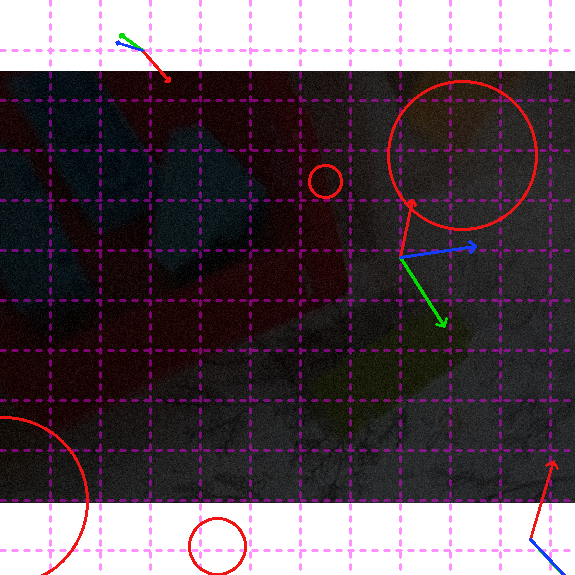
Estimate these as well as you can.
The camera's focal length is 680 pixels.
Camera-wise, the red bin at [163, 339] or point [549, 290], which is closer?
red bin at [163, 339]
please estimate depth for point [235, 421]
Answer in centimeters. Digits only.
26.6
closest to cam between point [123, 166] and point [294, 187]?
point [294, 187]
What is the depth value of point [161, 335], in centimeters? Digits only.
23.9
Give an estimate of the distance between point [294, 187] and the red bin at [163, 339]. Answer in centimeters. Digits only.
6.8
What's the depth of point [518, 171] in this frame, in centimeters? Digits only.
25.9
